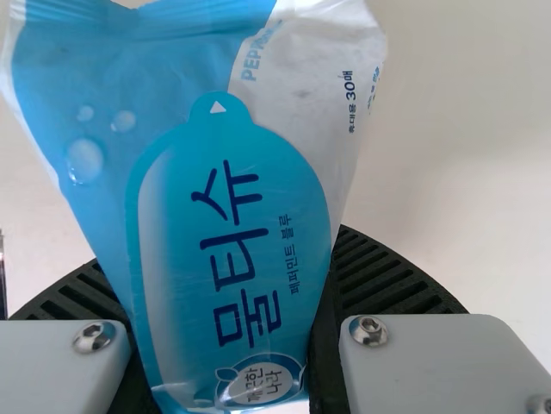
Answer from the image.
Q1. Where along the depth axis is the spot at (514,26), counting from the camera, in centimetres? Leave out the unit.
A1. 15.7

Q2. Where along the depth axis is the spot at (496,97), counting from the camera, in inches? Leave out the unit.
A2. 6.5

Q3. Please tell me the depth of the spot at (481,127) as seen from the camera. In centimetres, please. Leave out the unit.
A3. 16.8

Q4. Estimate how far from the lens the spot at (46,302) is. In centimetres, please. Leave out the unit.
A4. 7.6

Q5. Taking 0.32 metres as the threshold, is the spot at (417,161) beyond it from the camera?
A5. No.

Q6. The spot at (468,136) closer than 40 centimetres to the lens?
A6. Yes.

